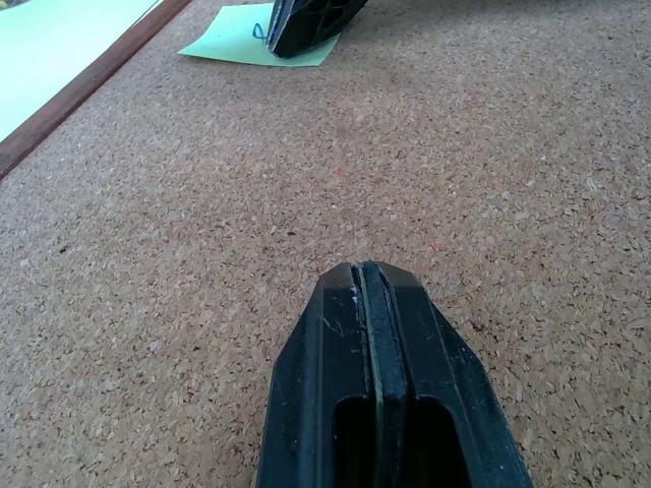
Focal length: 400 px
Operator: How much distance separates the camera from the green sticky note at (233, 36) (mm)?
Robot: Approximately 210 mm
